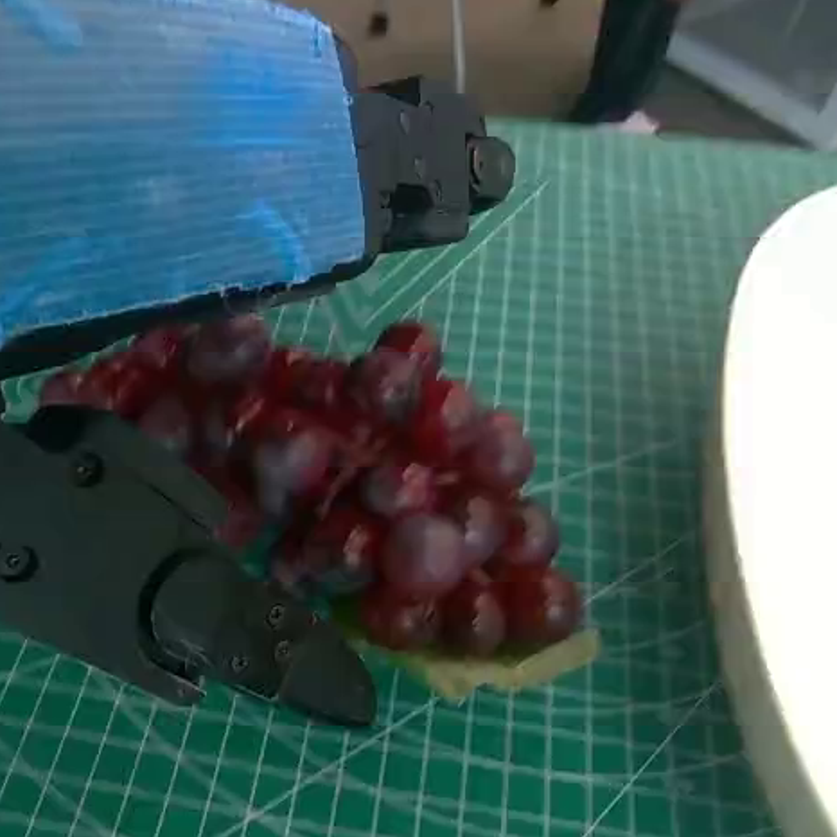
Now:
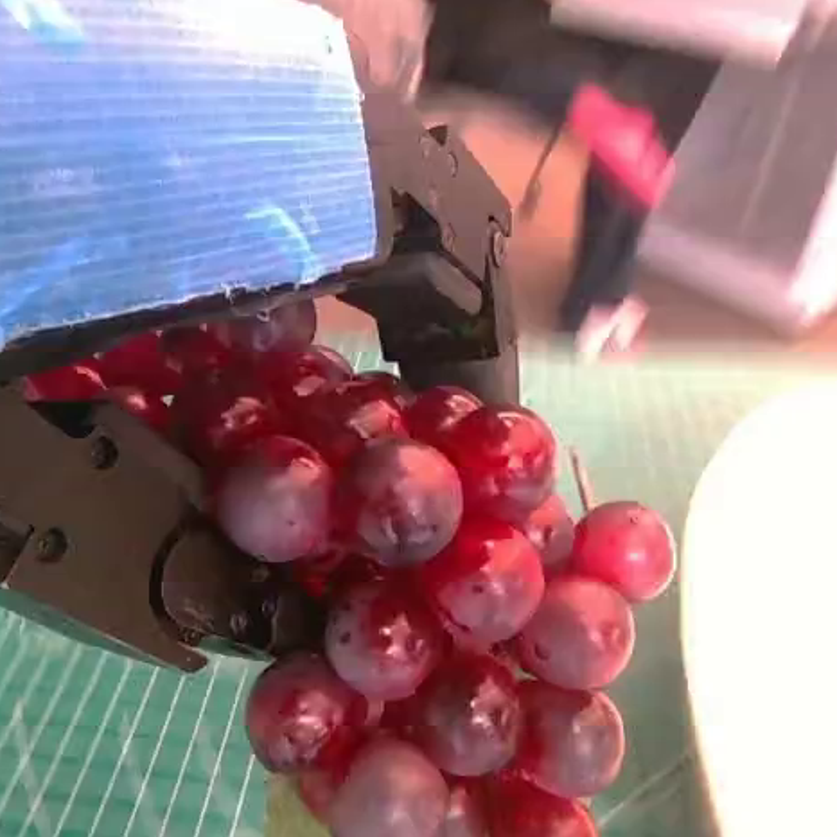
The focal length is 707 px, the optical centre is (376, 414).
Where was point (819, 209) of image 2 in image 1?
out of view
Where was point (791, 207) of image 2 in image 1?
out of view
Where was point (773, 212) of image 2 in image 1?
[824, 13]
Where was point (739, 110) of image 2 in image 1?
out of view
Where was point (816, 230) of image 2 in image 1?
out of view
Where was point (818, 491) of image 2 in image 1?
out of view
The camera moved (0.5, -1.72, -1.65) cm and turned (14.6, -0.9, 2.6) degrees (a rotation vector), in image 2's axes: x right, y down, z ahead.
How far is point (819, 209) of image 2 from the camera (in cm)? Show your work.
Same point in image 1: out of view, so can't triangulate
Depth: about 150.6 cm
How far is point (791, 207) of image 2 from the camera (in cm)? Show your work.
Same point in image 1: out of view, so can't triangulate
Depth: about 155.5 cm
